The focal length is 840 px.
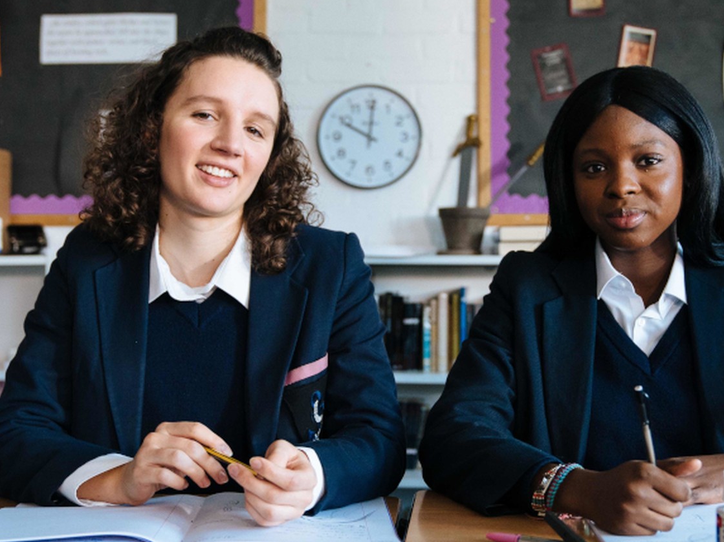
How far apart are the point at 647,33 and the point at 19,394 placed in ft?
8.42

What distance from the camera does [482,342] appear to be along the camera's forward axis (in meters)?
1.33

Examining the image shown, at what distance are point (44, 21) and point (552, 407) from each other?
287 centimetres

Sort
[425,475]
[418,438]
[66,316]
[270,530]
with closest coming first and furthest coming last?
[270,530] < [425,475] < [66,316] < [418,438]

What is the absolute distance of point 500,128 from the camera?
10.2 feet

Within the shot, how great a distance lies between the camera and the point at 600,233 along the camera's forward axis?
1.31m

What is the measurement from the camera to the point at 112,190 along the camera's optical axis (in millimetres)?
1491

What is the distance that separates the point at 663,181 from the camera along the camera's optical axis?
4.12ft

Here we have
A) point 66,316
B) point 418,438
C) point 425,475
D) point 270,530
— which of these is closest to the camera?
point 270,530

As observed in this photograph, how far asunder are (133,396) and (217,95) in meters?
0.50

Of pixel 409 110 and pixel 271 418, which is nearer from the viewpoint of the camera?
pixel 271 418

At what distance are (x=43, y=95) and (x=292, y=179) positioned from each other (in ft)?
7.14

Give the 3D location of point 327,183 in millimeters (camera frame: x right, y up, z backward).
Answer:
(-128, 339, -3256)

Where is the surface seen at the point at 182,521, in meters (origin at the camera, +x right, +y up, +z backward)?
(-0.20, -0.29, -0.99)

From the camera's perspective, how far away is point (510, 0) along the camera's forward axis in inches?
123

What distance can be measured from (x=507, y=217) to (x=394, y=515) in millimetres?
2145

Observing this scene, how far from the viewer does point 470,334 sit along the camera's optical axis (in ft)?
4.55

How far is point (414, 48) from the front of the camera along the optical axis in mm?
3188

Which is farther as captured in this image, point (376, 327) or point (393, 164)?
point (393, 164)

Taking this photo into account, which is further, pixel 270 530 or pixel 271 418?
pixel 271 418

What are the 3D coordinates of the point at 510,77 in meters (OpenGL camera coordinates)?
(0.56, 0.73, -3.12)

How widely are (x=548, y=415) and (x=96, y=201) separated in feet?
2.79

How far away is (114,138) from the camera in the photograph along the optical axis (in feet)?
5.19
